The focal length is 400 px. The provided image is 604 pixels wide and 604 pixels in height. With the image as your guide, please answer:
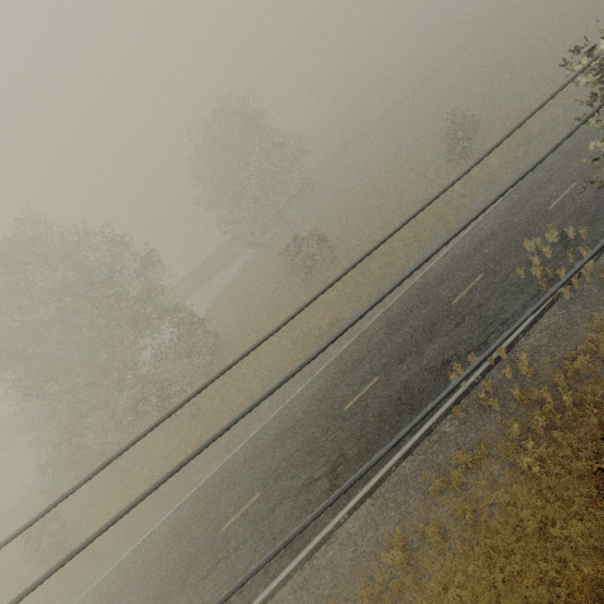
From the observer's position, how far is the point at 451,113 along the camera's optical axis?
32459 millimetres

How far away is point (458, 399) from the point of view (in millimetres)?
16366

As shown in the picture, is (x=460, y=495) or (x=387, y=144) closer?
(x=460, y=495)

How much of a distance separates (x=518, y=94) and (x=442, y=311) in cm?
2485

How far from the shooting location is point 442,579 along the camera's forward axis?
12.7 meters

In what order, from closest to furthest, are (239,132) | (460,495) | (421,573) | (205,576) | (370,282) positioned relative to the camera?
1. (421,573)
2. (460,495)
3. (205,576)
4. (370,282)
5. (239,132)

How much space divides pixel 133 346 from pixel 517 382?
19.4 meters

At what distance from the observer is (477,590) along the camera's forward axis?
12.1 metres

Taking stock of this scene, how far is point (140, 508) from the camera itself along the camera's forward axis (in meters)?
23.1

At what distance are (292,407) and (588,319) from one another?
44.9 ft

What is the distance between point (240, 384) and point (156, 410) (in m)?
5.16

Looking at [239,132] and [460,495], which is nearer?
[460,495]

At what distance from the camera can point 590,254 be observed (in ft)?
14.0

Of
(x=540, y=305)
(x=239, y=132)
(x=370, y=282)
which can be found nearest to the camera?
(x=540, y=305)

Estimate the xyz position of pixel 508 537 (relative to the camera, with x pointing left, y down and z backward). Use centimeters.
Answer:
(-606, 686, -1255)

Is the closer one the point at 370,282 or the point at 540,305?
the point at 540,305

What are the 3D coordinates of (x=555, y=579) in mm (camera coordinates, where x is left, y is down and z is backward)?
(-6485, 7051, -11049)

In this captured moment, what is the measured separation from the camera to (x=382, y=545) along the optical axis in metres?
14.3

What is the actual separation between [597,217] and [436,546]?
15917 millimetres

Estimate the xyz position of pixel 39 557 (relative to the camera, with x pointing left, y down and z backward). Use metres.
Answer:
(14.98, 14.47, -23.98)
